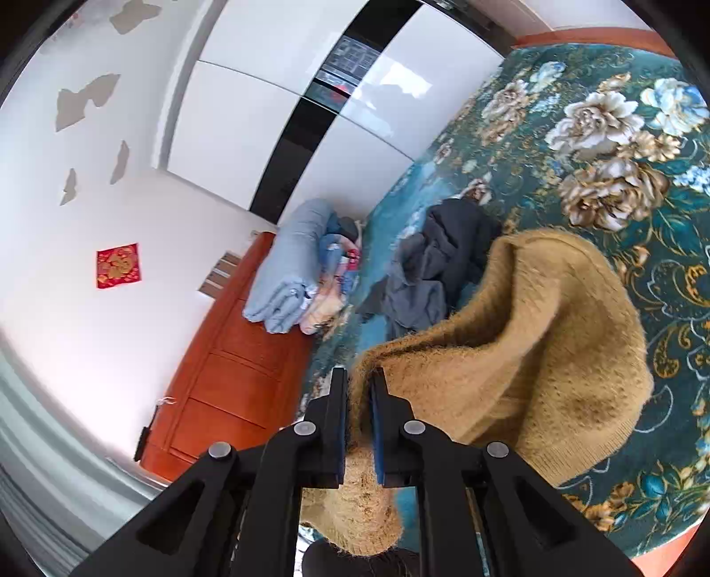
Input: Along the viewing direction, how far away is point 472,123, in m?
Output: about 0.904 metres
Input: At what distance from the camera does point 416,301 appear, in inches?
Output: about 22.1 inches
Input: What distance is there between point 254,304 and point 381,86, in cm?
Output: about 150.9 centimetres
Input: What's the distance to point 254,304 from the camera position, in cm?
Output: about 132.4 centimetres
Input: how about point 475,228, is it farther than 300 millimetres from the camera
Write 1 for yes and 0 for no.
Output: 1
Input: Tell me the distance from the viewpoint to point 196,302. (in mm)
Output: about 1454 millimetres
